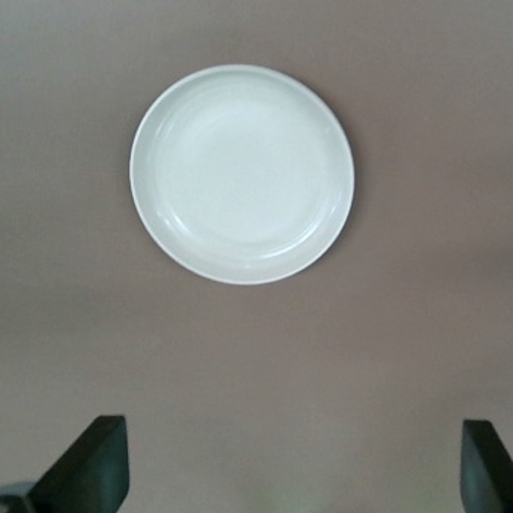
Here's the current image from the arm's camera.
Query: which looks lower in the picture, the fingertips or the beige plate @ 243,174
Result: The fingertips
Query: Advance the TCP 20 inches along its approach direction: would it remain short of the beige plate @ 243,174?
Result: No
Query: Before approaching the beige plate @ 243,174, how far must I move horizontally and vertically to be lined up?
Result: Left: 2.8 inches, up: 2.6 inches
